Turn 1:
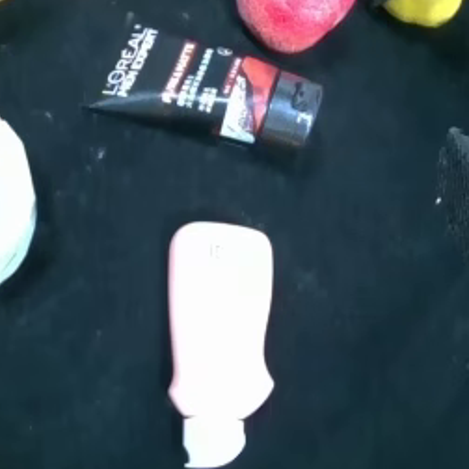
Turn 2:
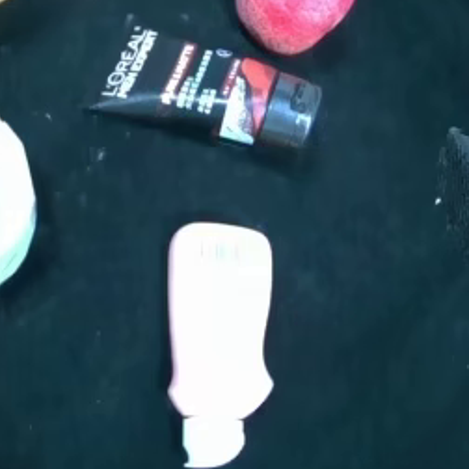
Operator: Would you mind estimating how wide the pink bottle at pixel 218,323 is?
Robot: Around 1.8 inches, I'd say.
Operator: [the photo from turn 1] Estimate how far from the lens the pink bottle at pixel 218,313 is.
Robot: That's 11.5 inches.
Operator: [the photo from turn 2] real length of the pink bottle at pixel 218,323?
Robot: I make the pink bottle at pixel 218,323 about 4.5 inches.
